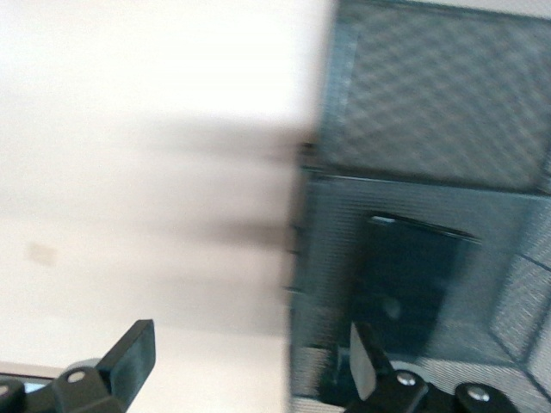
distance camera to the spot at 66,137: 0.34 m
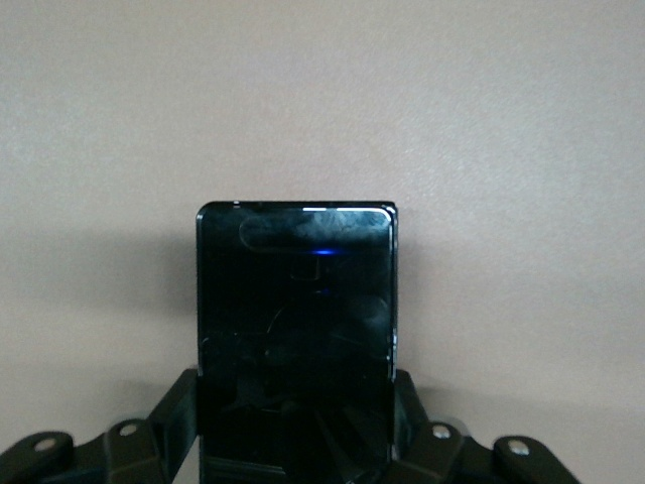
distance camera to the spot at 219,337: 0.13 m
